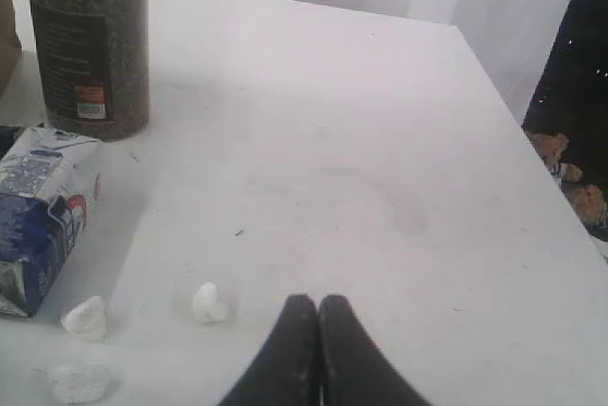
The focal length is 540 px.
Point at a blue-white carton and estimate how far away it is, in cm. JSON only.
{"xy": [26, 217], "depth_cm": 26.0}
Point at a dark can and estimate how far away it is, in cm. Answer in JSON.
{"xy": [87, 43], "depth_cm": 34.5}
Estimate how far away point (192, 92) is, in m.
0.467
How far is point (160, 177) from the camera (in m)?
0.371
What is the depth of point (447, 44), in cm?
66.6
